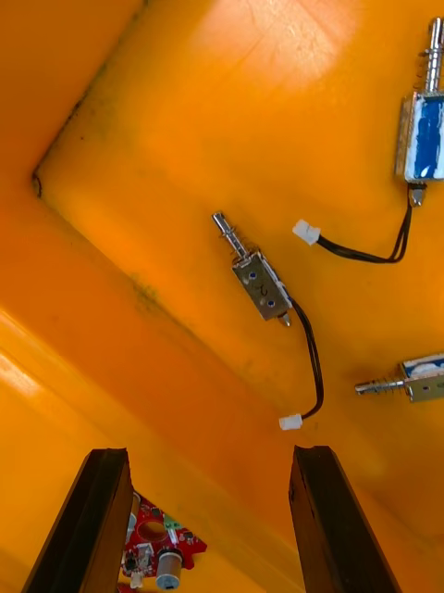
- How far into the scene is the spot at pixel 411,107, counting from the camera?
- About 12.5cm
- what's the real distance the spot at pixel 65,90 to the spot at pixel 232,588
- About 33.0cm
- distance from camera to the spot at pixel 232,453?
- About 15.6cm
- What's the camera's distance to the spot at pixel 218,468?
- About 14.5cm
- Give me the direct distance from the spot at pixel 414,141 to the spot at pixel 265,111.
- About 5.7cm
